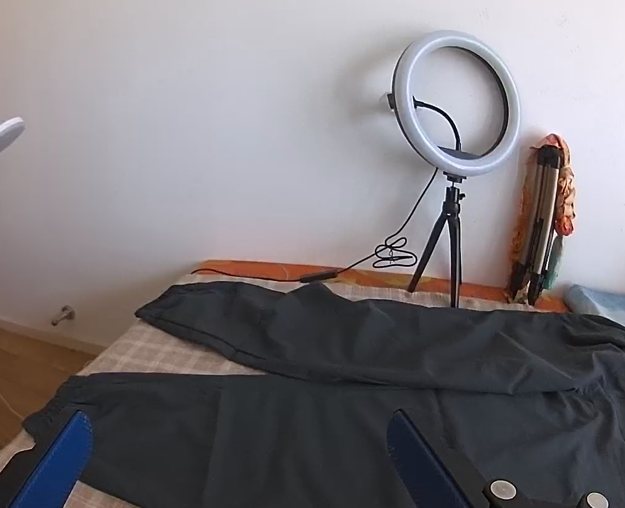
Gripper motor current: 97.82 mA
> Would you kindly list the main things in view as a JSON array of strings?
["ring light", "small tripod", "black cable", "dark pants", "checked cloth", "folded tripod-like stand", "orange fabric", "light blue fabric", "gripper fingers"]
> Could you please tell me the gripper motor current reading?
The gripper motor current is 97.82 mA.
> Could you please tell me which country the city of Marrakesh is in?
Morocco
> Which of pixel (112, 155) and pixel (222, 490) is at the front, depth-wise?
pixel (222, 490)
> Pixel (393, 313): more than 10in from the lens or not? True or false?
true
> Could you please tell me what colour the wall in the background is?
The wall is white.
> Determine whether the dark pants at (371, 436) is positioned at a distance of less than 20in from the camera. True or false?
true
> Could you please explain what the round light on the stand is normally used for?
It is normally used to give even lighting when taking photos or filming videos.
